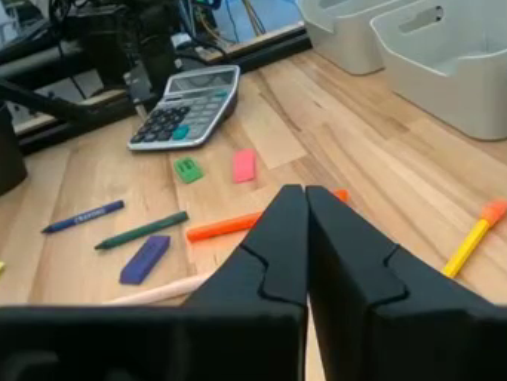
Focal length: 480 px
Q1. If I flick the teal crayon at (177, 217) sideways toward whichever left-or-right border of the image is farthest, does it go right or left?
A1. right

Q2. Suppose a robot drags the teal crayon a little to the right. Relative to the image, is that toward the centre or away from the centre?
A2. toward the centre

